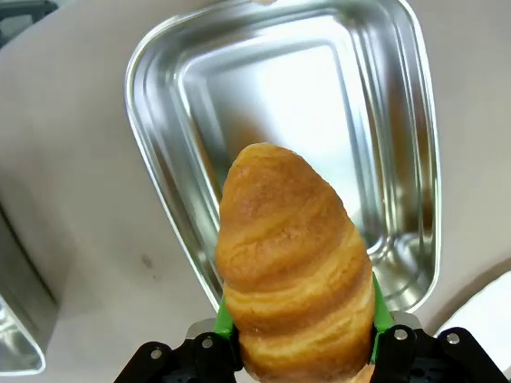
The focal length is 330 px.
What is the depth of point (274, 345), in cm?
10.2
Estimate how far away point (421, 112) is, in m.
0.14
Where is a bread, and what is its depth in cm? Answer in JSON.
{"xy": [293, 262], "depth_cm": 9.6}
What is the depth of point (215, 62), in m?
0.16
